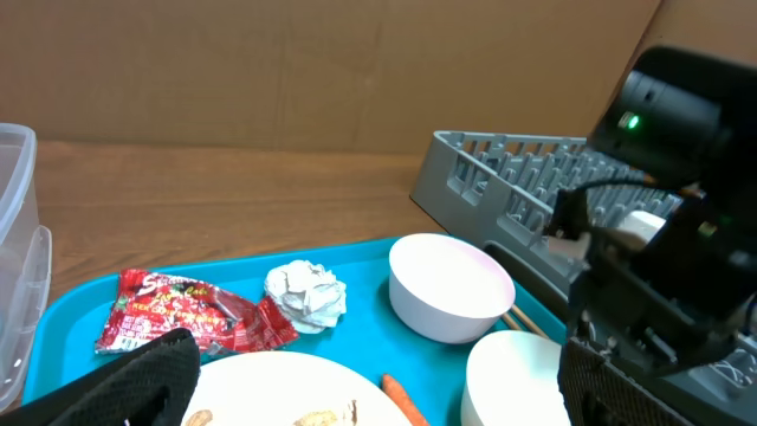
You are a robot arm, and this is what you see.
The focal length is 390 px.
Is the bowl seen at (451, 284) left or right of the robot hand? Right.
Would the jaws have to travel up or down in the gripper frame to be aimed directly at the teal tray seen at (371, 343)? Down.
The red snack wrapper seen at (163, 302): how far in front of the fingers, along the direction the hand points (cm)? 15.2cm.
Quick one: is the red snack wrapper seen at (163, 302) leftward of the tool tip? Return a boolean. True
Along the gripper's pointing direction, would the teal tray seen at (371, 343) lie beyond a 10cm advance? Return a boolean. True
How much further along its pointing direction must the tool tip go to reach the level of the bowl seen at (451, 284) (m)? 0.211m.
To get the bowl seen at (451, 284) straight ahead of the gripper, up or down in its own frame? Down.
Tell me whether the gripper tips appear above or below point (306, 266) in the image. Below.
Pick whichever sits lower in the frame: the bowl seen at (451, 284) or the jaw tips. The jaw tips.
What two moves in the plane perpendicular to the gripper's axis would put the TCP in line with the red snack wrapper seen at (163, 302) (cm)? Left by 15.8cm, down by 10.9cm.
